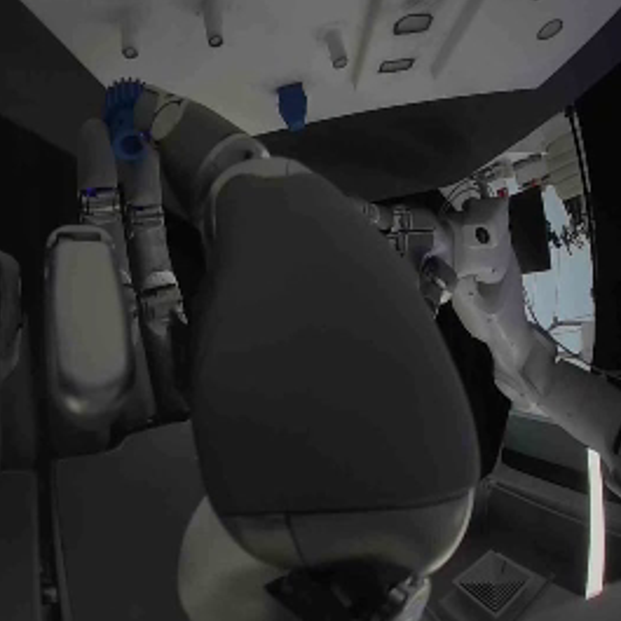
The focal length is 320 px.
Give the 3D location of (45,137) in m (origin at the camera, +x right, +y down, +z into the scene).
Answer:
(-0.207, -0.107, 0.171)

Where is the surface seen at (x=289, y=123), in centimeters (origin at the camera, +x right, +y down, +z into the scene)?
(-1.1, -10.3, 20.2)

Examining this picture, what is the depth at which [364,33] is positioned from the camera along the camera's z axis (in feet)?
0.52

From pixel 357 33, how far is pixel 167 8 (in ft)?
0.37

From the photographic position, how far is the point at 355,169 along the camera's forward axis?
0.45 m

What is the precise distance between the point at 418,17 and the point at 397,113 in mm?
148

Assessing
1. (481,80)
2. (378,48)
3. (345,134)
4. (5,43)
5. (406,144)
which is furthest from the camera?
(406,144)

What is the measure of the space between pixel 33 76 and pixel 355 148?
33.6 centimetres

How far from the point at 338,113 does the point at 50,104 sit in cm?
23.6

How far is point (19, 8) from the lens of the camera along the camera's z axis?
0.218 feet

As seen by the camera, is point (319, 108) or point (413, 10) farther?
point (319, 108)

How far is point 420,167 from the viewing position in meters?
0.50

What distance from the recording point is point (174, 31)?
0.12 m

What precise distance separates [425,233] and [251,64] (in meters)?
0.25

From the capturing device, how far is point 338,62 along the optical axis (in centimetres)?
16.0

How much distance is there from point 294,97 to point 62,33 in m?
0.15

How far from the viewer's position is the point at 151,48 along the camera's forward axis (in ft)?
0.41

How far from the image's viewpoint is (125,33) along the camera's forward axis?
0.11m

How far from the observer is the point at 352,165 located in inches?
16.62

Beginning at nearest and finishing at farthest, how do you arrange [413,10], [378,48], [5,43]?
1. [5,43]
2. [413,10]
3. [378,48]

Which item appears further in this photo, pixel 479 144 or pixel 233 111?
pixel 479 144

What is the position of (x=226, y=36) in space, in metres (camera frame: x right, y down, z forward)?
(-0.039, -0.117, 0.136)

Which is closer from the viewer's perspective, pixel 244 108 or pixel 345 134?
pixel 244 108
